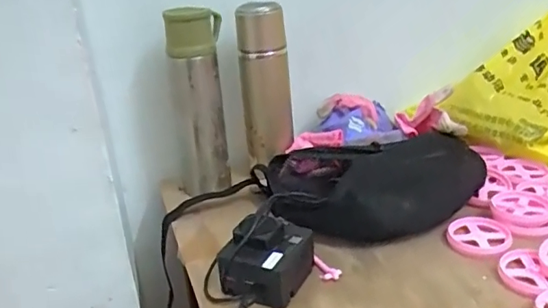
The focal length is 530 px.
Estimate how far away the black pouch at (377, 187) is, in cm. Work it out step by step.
Endpoints: (271, 206), (486, 176)
Actual span ~ 26.2 cm
Span in pixels = sqrt((486 - 271)**2 + (206 - 176)**2) = 217 px
Depth = focal length * actual span / span in pixels = 530 * 26.2 / 217 = 64.0 cm
